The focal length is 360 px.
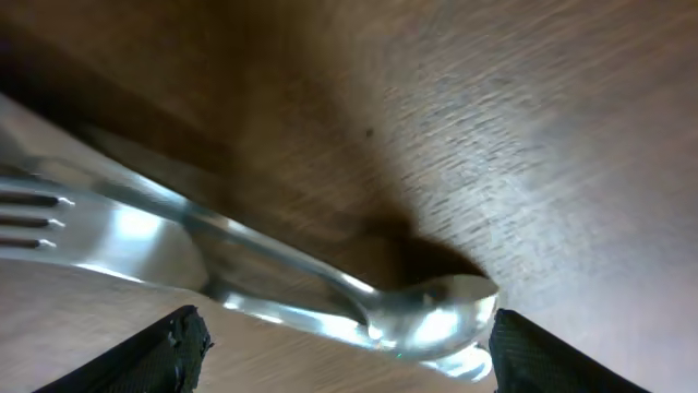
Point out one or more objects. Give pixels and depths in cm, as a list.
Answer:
- fork [99,223]: 8.3 cm
- spoon [436,311]: 11.4 cm

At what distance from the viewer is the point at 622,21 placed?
3.31 inches

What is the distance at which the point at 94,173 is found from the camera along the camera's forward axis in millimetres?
77

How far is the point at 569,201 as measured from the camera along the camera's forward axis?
111 mm

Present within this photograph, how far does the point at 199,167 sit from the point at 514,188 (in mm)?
88

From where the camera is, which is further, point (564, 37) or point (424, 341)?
point (424, 341)

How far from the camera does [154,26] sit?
7.0 centimetres

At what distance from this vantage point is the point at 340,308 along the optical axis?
0.369 ft

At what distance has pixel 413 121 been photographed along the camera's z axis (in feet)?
0.291

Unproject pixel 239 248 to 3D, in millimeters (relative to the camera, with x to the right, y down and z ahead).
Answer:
(-30, 15, 98)

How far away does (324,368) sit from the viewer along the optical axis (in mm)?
133

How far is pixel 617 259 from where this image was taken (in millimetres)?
129

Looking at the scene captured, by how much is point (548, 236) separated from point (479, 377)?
72mm

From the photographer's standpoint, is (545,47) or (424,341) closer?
(545,47)

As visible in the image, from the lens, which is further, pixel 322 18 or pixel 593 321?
pixel 593 321

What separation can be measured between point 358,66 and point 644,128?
86 millimetres

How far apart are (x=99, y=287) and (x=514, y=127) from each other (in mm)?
122

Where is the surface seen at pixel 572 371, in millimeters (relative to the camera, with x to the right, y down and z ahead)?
(40, 31, 62)
